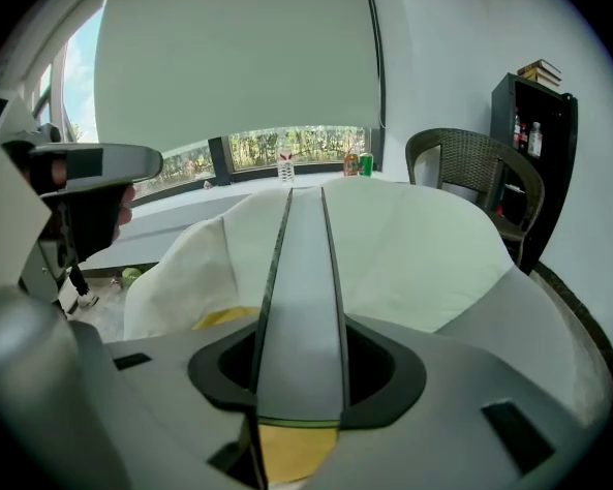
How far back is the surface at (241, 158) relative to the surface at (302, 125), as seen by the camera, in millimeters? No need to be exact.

150mm

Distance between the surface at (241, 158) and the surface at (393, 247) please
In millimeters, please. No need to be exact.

907mm

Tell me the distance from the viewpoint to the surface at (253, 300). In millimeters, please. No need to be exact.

380mm

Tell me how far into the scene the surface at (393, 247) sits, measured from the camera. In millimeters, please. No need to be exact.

271mm

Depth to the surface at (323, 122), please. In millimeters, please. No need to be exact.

645mm

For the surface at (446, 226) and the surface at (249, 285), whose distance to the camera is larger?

The surface at (249, 285)

